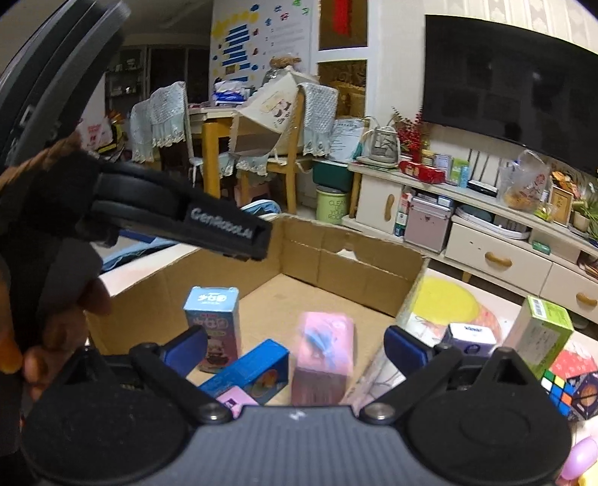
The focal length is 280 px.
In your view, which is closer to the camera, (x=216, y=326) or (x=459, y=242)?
(x=216, y=326)

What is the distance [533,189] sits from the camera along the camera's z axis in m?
0.829

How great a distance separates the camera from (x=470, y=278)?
1.114m

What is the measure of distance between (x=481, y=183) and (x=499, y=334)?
45.56 inches

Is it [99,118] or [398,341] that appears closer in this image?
[398,341]

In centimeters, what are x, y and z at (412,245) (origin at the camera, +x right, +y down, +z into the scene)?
(53.1, 0.5, 123.4)

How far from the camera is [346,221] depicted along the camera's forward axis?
1.470 meters

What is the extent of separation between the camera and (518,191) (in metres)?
0.889

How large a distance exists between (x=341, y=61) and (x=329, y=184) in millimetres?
798

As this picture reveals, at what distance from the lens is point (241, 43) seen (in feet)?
6.202

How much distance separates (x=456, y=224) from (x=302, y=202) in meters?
1.032

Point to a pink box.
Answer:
[323,360]

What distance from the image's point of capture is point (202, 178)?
150.6cm

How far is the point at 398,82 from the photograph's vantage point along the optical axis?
128.4 cm

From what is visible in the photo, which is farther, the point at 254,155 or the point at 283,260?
the point at 254,155

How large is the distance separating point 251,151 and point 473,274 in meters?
1.311

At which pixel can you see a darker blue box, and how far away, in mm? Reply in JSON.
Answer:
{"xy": [250, 375], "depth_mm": 190}

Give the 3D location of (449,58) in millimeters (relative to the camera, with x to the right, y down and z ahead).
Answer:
(738, -930, 1021)

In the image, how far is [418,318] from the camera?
1.093 feet
